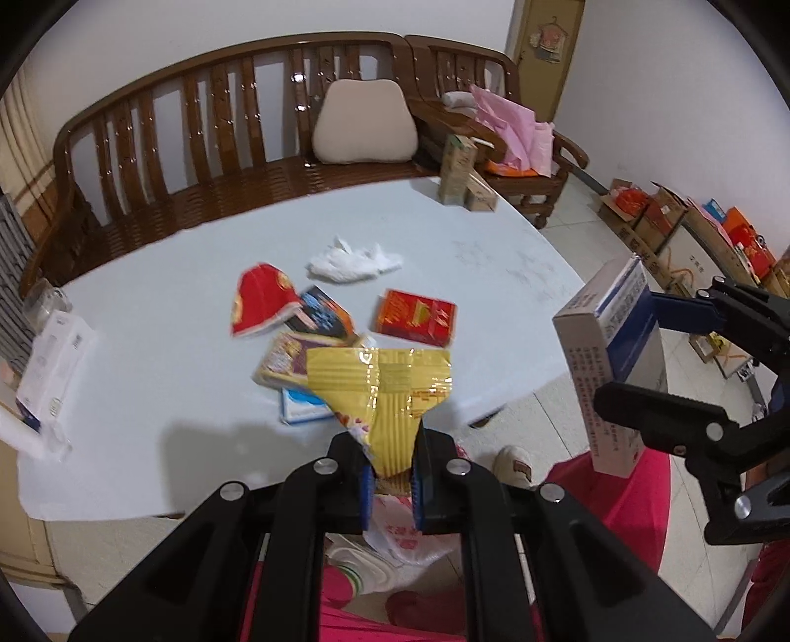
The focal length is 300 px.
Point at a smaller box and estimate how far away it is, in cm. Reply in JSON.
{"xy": [423, 319], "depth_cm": 35.7}
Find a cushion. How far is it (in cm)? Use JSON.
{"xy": [366, 123], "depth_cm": 99.2}
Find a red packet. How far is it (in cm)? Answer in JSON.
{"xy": [267, 300], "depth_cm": 35.1}
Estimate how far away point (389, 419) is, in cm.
8.0
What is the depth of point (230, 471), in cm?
25.8
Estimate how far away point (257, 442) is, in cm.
28.0
